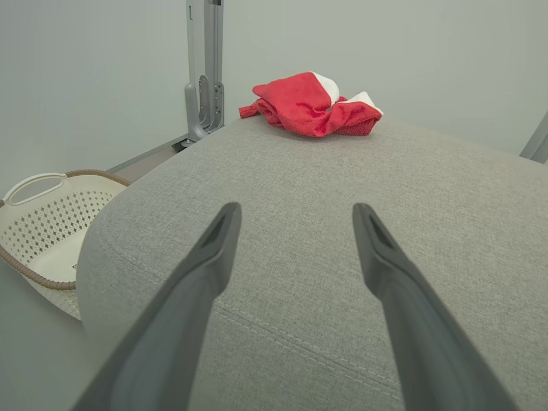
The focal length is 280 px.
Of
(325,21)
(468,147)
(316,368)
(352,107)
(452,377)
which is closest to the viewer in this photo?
(452,377)

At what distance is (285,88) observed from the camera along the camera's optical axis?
386 mm

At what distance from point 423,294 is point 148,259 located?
215 millimetres

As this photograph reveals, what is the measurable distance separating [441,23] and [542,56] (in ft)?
0.767

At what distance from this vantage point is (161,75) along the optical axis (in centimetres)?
73.2

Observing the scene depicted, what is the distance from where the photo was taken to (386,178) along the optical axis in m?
0.318

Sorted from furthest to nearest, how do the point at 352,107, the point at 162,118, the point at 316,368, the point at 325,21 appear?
the point at 162,118 → the point at 325,21 → the point at 352,107 → the point at 316,368

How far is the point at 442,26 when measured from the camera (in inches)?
23.47

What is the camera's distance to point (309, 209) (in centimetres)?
26.9

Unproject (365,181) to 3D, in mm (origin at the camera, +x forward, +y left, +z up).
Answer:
(309, -103, 27)

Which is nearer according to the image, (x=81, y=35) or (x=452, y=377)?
(x=452, y=377)

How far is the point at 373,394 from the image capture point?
6.99 inches

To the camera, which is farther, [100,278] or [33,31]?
[33,31]

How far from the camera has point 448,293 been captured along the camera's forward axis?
0.213m

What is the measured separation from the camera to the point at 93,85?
60.3cm

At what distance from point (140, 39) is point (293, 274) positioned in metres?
0.690

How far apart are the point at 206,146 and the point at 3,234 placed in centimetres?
48.4

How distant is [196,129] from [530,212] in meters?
0.860

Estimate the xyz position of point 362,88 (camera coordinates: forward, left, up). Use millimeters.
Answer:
(736, -242, 318)

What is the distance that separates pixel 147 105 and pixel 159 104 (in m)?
0.038

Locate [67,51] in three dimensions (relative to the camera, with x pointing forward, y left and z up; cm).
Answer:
(53.0, 40.0, 29.7)

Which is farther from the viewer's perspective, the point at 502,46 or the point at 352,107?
the point at 502,46

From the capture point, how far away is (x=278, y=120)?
0.390 m
